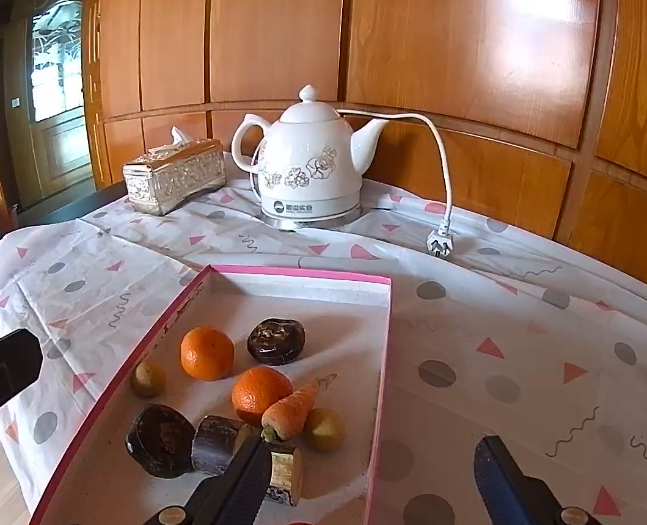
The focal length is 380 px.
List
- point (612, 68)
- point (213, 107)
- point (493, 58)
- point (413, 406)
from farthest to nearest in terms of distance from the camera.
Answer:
point (213, 107) → point (493, 58) → point (612, 68) → point (413, 406)

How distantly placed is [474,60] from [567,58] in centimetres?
12.7

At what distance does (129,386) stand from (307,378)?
0.137 meters

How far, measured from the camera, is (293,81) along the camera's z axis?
2.104 ft

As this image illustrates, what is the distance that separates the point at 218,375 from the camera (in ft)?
0.839

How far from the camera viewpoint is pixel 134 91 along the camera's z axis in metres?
0.999

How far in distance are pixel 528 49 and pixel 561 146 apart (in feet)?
0.455

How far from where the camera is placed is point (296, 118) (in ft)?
1.596

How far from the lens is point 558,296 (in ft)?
1.102

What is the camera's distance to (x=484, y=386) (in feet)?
0.852

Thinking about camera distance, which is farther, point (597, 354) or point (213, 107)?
point (213, 107)

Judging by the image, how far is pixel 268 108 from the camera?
27.84 inches

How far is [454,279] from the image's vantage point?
1.234 feet

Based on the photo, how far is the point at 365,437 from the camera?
0.218 m

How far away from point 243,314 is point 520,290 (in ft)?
0.918

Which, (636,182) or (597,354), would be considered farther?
(636,182)

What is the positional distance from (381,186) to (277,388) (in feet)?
1.426

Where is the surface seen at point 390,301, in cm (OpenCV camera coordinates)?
(5.5, 3.2, 30.7)

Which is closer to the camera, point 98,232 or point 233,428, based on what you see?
point 233,428

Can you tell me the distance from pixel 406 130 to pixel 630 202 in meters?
0.335

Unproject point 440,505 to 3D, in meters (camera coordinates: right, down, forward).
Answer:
(0.065, 0.138, 0.174)

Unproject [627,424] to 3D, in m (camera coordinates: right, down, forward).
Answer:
(0.250, 0.122, 0.213)

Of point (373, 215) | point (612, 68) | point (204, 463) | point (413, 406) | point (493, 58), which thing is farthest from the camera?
point (373, 215)
